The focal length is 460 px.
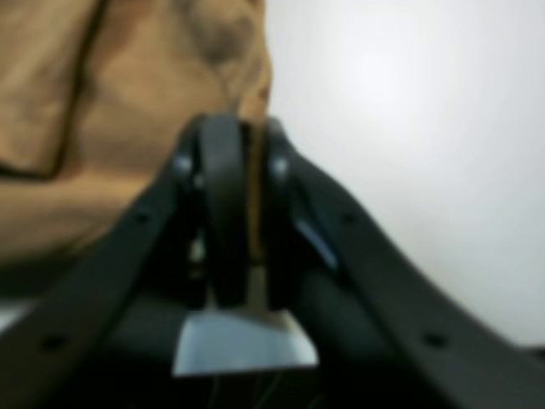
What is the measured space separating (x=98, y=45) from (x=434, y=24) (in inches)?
4.64

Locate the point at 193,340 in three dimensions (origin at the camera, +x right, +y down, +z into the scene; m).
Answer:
(-0.025, 0.043, 0.145)

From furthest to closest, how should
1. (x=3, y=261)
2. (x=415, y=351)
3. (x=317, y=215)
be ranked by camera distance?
(x=3, y=261), (x=317, y=215), (x=415, y=351)

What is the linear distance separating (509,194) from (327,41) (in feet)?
0.265

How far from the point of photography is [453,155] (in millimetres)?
152

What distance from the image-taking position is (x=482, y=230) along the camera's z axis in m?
0.145

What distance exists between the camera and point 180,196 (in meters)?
0.094

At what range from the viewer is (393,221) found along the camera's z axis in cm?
14.9

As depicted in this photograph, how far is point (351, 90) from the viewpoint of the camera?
16.2 centimetres

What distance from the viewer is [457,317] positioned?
6.3 centimetres

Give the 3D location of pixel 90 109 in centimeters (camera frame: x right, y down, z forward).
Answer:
(-5.8, -3.0, 14.1)

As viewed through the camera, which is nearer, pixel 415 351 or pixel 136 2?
pixel 415 351

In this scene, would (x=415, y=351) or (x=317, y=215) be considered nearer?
(x=415, y=351)

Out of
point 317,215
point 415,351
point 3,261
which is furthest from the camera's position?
point 3,261

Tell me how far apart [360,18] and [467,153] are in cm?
6.2

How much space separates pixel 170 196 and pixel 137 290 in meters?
0.026

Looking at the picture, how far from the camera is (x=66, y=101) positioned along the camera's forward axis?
0.140 meters

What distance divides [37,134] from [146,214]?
0.073 meters

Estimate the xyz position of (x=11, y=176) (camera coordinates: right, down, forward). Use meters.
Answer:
(-0.081, -0.009, 0.138)

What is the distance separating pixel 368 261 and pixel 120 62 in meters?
0.111

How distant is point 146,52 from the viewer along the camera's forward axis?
0.145 metres

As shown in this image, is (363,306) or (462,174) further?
(462,174)

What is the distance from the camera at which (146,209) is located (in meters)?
0.089
